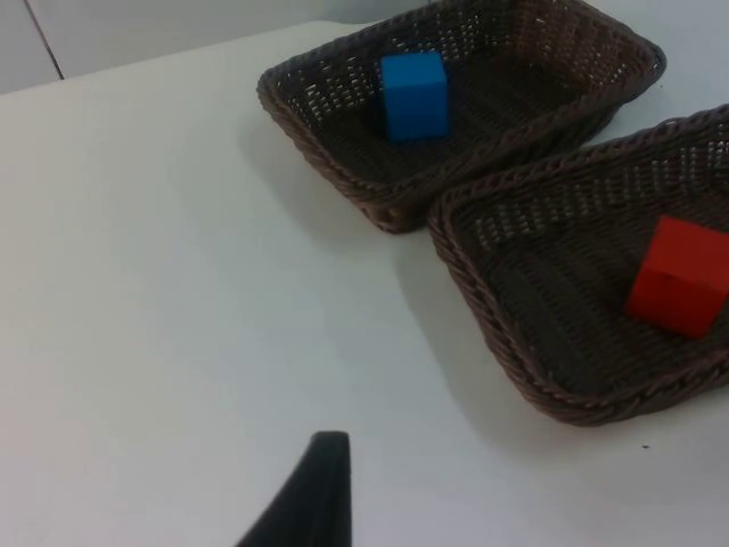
What is the distance between the camera and the blue cube at (414,76)? A rough figure will do. Reply in plain English.
Estimated at 55 cm.
Find the true width of the blue cube at (414,76). A rough figure will do. Reply in plain English.
5 cm, roughly.
